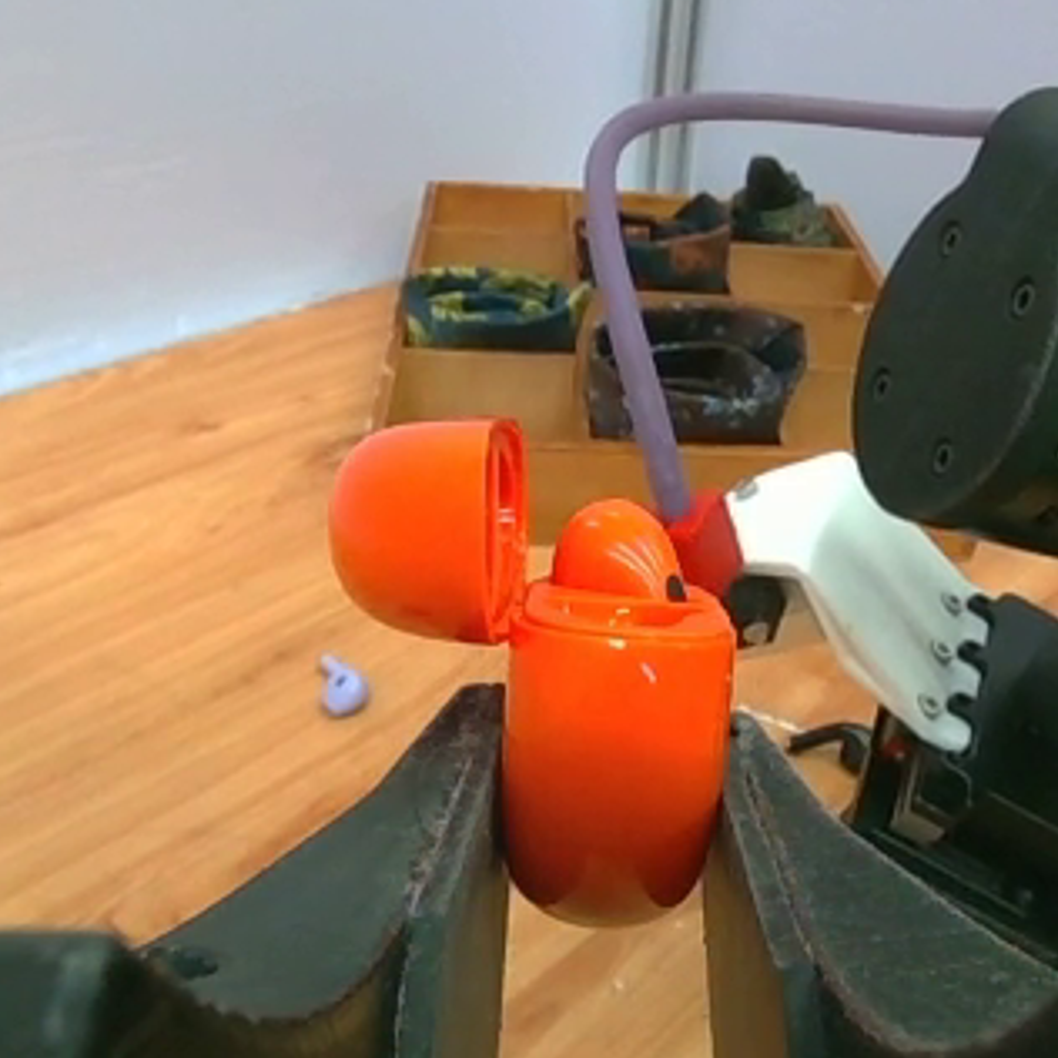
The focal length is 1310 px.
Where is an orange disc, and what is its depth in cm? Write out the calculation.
Position in the image: (430, 507)
Edges: (426, 423), (426, 634)
Size in pixels = 634 − 423 = 211 px
True size ≈ 1.9 cm
Distance = focal length × true size ÷ size in pixels = 1310 × 1.9 ÷ 211 = 11.8 cm
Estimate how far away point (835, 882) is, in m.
0.09
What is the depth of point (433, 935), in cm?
9.0
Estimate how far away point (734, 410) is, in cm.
53.3
